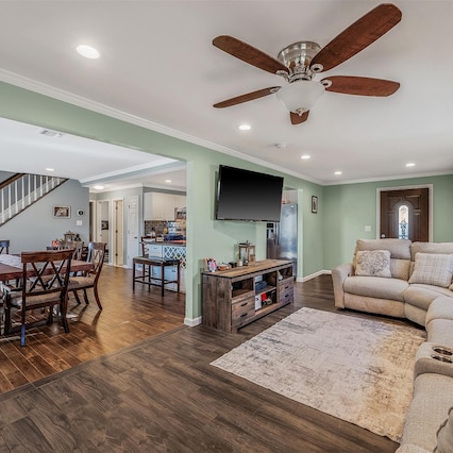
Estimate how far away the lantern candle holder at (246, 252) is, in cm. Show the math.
Edge pixels: (246, 241), (246, 265)
Physical size ≈ 36.3 cm
Size in the image = 265 − 241 = 24 px
Focal length ≈ 280 px
Depth = focal length × physical size / size in the image = 280 × 36.3 / 24 = 423.5 cm
